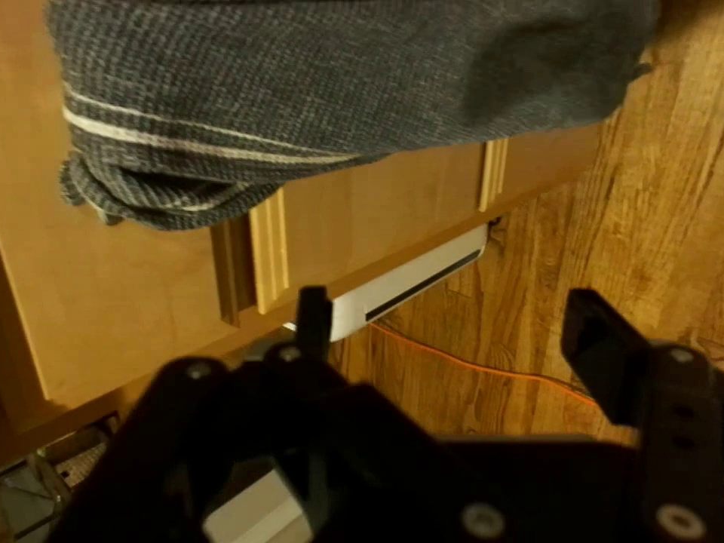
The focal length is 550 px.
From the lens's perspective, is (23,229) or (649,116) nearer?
(23,229)

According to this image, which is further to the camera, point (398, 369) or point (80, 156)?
point (398, 369)

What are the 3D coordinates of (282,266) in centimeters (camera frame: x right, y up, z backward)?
(-5.5, 0.3, -38.3)

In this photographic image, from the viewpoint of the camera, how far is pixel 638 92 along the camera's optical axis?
83.6cm

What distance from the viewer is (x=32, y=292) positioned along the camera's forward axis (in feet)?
0.834

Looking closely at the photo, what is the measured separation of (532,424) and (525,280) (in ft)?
1.059

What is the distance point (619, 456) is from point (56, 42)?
0.237 meters

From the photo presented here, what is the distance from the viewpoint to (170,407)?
10.0 centimetres

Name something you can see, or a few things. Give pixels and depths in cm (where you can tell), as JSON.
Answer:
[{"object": "towel", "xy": [313, 83], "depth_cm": 26.7}, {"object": "orange cord", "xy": [480, 366]}, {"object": "white appliance", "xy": [408, 282], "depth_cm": 86.8}]

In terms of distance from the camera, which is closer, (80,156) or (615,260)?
(80,156)

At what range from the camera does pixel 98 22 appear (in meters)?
0.210

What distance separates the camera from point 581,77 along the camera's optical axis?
0.397m

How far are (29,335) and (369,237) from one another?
10.07 inches

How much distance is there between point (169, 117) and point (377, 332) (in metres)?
1.215

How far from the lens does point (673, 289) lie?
89.4cm

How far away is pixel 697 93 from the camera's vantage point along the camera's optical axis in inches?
31.02

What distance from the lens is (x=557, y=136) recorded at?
2.157ft

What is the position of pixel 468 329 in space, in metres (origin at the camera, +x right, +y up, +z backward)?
(0.230, -0.127, -1.205)
